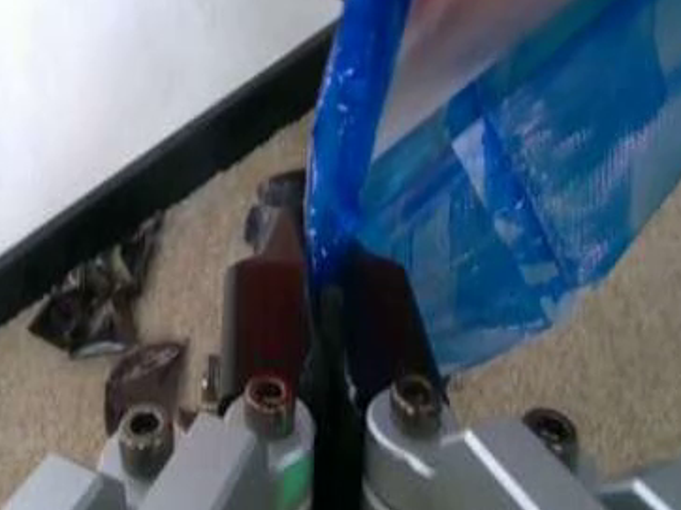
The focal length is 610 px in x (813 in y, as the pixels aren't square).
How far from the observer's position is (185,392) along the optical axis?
17.06 inches

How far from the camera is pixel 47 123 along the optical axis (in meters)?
0.44

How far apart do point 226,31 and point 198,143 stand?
0.08 metres

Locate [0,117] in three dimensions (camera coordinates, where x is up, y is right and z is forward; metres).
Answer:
(0.075, -0.249, 0.416)

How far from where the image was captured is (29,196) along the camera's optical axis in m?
0.46

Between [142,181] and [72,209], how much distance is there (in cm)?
6.0

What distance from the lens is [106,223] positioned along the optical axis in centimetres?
49.6

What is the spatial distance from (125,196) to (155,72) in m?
0.09

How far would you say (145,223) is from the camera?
51.1 centimetres

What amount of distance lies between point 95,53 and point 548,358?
0.35 meters

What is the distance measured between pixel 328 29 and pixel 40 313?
0.30 m

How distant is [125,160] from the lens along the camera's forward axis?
1.594 ft

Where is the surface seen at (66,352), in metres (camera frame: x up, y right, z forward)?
(-0.060, -0.220, 0.466)

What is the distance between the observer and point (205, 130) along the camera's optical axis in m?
0.50

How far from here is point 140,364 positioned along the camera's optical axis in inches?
17.74

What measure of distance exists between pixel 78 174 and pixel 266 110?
162 millimetres

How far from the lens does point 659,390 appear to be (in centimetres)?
38.8

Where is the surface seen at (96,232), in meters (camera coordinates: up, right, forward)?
(0.014, -0.207, 0.496)
